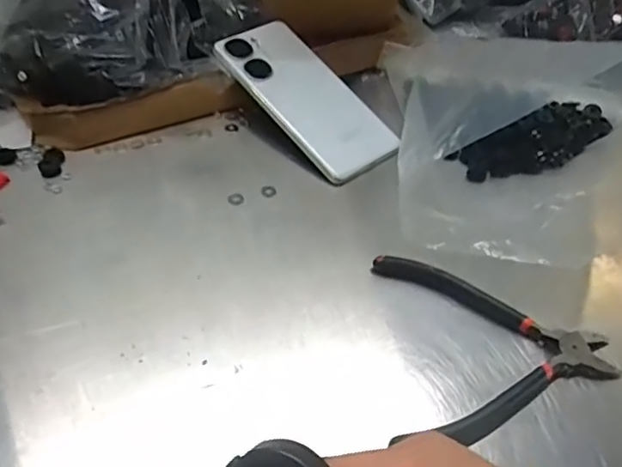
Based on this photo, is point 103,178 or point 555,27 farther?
point 555,27

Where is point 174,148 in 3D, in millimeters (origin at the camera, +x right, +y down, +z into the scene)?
(-107, -66, 457)

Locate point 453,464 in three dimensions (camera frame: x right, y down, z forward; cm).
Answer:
(5.3, 8.6, 21.7)

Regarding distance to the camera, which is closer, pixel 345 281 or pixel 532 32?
pixel 345 281

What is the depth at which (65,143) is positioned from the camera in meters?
0.448

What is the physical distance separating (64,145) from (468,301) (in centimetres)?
32.0

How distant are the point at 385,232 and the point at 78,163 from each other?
0.237m

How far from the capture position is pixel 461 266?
36.9 cm

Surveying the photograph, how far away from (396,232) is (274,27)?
23.2 centimetres

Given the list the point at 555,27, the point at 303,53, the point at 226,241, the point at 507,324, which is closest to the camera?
the point at 507,324

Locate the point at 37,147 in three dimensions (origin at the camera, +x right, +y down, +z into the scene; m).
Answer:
(-0.210, -0.066, 0.447)

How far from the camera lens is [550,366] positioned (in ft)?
1.074

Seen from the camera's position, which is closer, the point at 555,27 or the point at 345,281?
the point at 345,281

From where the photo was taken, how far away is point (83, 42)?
0.467m

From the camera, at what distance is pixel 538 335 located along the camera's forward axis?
348 mm

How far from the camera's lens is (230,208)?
1.363 feet

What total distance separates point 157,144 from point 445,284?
24.8cm

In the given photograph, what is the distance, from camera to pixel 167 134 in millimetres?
469

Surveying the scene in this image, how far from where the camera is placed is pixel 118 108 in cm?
45.5

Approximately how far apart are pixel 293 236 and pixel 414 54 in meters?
0.233

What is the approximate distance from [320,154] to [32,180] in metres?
0.213

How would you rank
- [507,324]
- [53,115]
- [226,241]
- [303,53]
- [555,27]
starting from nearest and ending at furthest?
1. [507,324]
2. [226,241]
3. [53,115]
4. [303,53]
5. [555,27]

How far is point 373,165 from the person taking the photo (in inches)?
17.63
